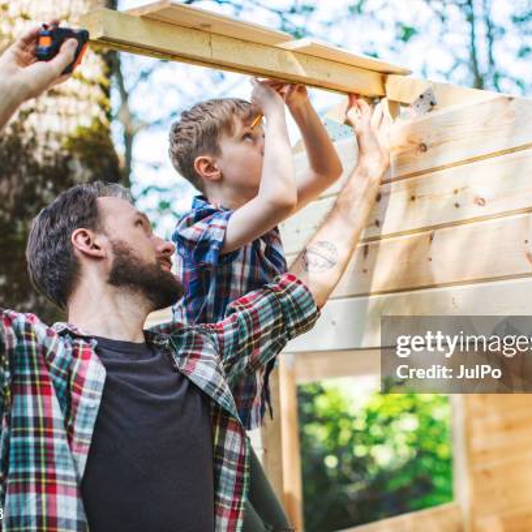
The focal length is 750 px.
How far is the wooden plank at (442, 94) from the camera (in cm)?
252.7
